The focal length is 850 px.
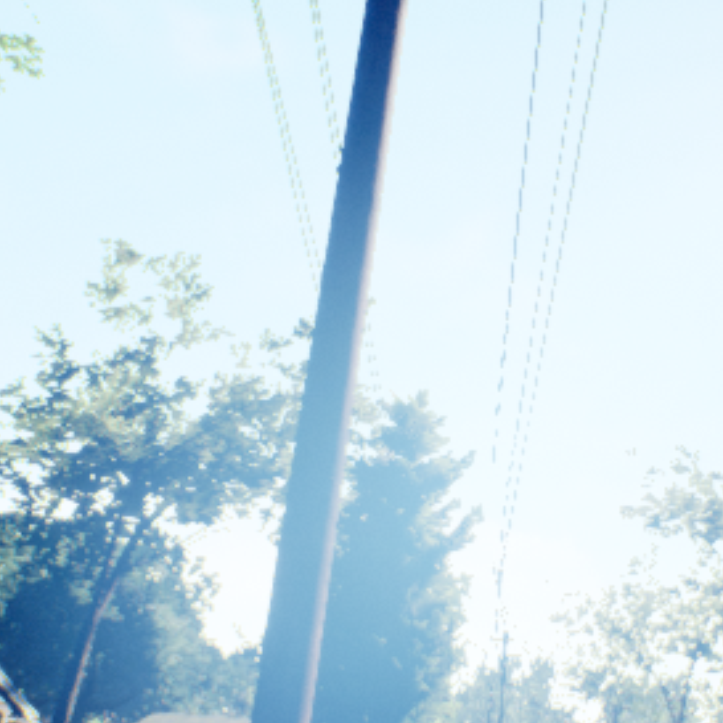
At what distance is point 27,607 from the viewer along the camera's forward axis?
227ft

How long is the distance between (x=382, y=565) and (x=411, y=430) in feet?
18.2

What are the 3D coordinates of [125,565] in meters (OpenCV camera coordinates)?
(-9.42, 8.72, 36.63)

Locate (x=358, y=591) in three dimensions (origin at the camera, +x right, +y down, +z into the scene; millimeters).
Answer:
(94, 8062, 28892)

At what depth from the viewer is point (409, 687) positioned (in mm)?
25341

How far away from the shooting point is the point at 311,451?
3.44 m

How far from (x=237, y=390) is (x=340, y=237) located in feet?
98.5

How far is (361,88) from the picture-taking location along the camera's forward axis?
14.0 feet

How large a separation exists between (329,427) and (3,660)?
81966mm

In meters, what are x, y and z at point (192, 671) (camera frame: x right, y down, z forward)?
(-14.83, 28.71, 78.29)

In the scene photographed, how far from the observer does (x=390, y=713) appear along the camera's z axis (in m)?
25.6

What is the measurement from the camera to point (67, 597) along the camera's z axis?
70.6 m

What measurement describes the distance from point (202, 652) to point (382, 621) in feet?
189

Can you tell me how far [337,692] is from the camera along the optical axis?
25826 mm

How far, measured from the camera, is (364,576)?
93.1ft

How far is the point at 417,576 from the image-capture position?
1110 inches
